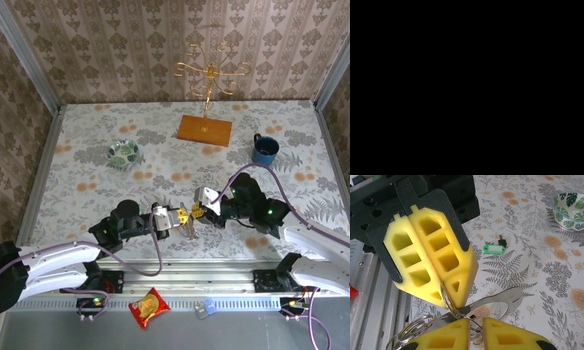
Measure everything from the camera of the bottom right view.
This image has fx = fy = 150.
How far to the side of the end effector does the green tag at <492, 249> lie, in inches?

right by 1.5 in

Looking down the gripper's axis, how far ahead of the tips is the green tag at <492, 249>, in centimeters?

around 25.0 cm

